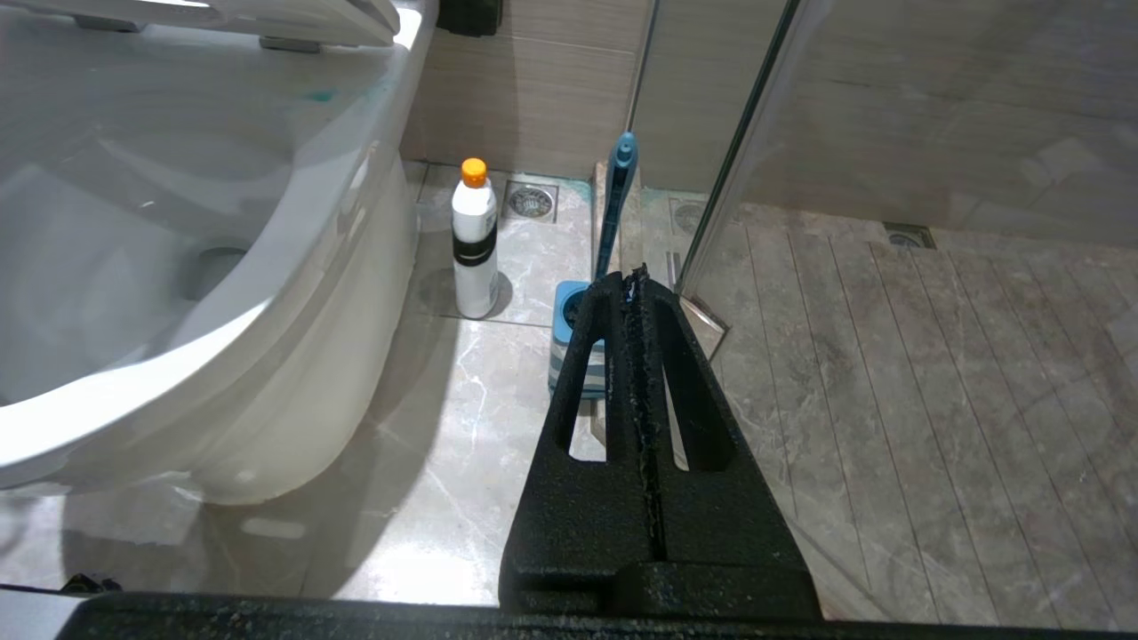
- After turning this image 90 degrees to the left, is the bowl at (266, 293) in the top or bottom half?
- bottom
- Is a small leftward camera yaw a good way to centre the bowl at (266, 293)?
- yes
